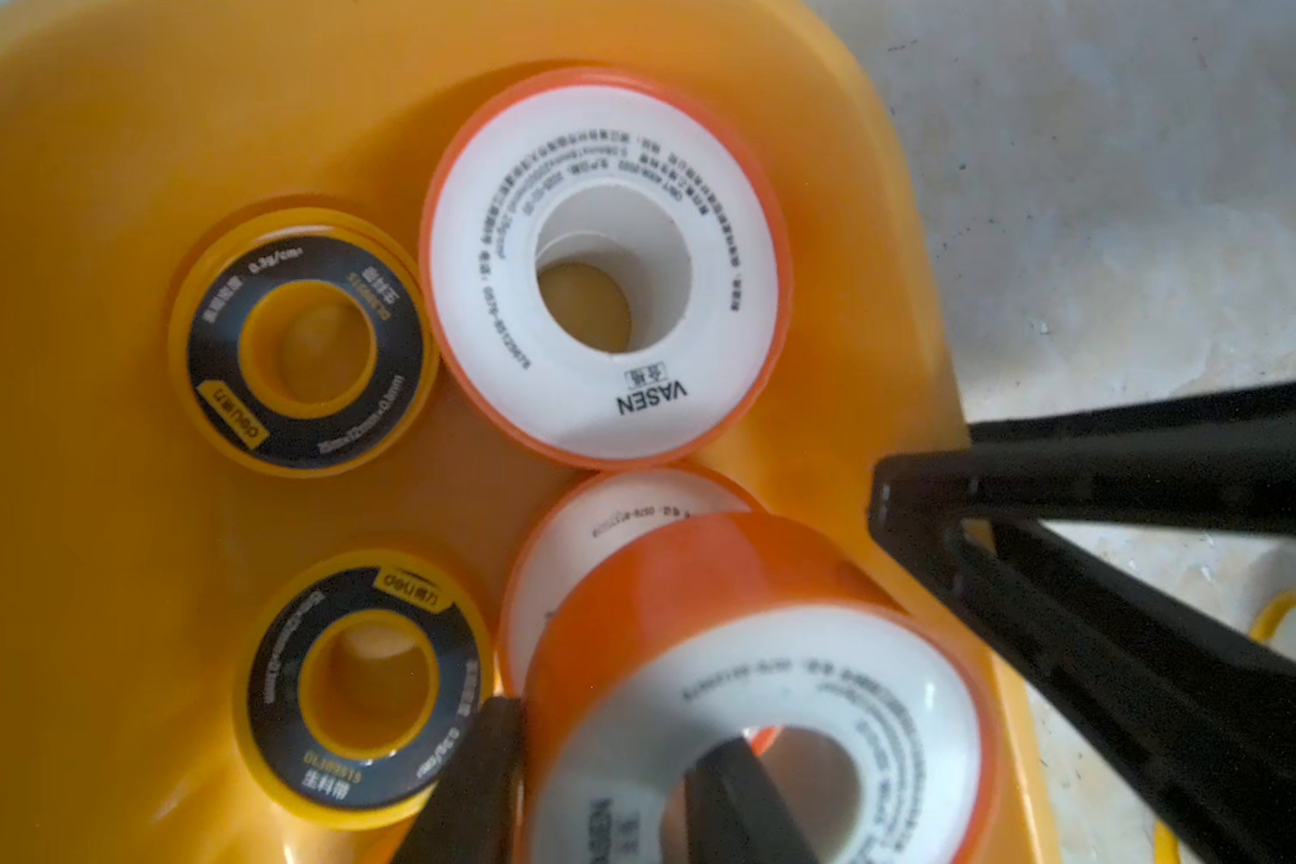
A curtain drawn across the picture starting from the left side would cover which first, the sealing tape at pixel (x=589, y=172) or the yellow spool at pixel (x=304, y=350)? -> the yellow spool
In a mirrored copy of this image, which would be further right, the sealing tape or the yellow spool? -> the yellow spool
